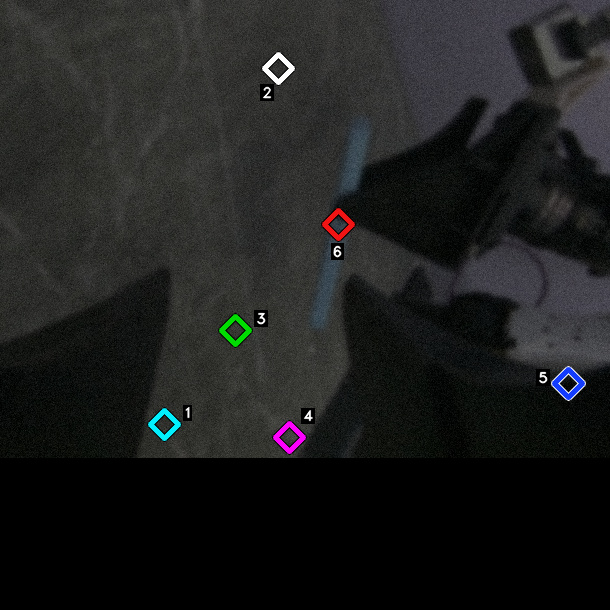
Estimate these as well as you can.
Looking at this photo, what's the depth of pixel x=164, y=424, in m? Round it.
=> 0.31 meters
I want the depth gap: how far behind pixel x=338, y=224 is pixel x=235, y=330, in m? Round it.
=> 0.11 meters
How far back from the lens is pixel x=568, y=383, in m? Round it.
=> 0.04 meters
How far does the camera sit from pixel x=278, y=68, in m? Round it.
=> 0.44 meters
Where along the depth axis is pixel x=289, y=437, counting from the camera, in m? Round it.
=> 0.42 meters
